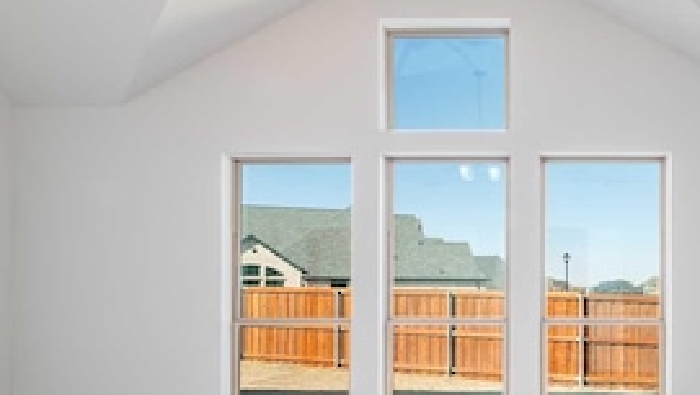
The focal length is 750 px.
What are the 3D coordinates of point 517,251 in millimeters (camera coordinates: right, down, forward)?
(1233, 390, 5429)

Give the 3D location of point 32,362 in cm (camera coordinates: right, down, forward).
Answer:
(-221, 122, 598)

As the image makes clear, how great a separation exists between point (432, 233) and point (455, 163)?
560 millimetres

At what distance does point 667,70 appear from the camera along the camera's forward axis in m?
5.22

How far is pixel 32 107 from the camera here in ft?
20.5

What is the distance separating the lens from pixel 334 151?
19.1 ft

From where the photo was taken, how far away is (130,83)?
5888mm

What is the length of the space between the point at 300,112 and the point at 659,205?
275 centimetres

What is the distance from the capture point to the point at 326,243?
5.95 metres

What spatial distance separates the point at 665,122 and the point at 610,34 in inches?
29.5

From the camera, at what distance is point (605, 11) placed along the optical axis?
17.6ft

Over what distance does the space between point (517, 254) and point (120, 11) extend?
300 centimetres

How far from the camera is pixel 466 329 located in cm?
566

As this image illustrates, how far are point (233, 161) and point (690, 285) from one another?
11.5 ft

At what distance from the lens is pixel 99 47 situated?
5.61 meters

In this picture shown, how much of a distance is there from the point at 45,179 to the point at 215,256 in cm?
133

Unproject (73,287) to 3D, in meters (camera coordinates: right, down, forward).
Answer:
(-1.91, 0.68, 5.98)

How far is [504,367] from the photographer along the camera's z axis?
5437 mm
